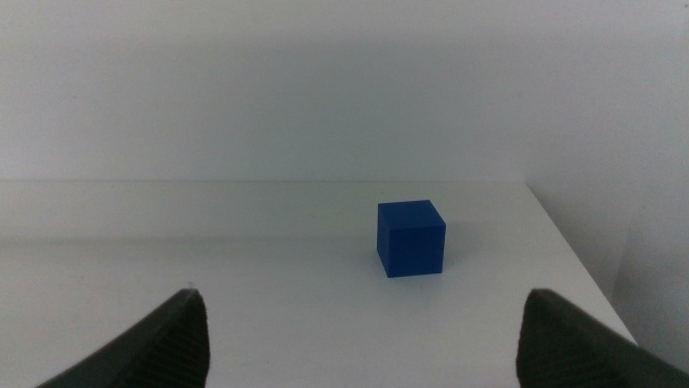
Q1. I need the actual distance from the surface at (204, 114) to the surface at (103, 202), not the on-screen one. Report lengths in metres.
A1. 0.158

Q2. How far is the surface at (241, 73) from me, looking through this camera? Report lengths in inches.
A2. 23.3

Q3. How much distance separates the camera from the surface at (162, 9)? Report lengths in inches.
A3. 22.1

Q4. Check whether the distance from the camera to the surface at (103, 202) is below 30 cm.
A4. No.

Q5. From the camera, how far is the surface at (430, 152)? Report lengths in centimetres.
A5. 63.4

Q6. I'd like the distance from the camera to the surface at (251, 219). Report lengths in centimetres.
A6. 56.2

